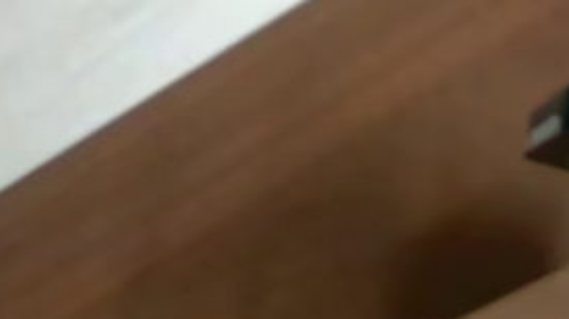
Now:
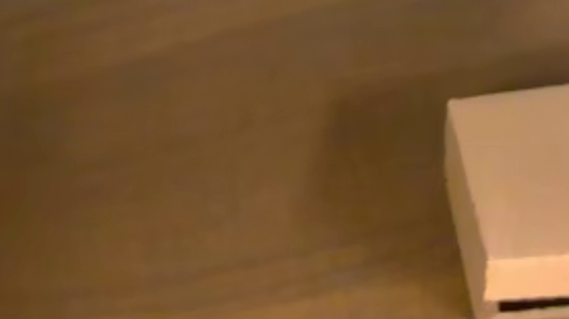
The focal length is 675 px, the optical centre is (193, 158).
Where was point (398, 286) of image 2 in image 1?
out of view
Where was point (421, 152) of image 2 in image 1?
out of view
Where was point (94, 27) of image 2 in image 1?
out of view
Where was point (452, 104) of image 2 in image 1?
out of view
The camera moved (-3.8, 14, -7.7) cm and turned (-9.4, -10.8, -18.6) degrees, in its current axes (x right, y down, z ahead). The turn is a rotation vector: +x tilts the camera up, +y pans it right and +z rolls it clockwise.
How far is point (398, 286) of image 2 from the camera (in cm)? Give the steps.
Match in image 1: out of view, so can't triangulate
Depth by eye ≈ 53.2 cm
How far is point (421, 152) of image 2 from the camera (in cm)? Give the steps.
Match in image 1: out of view, so can't triangulate
Depth by eye ≈ 57.1 cm
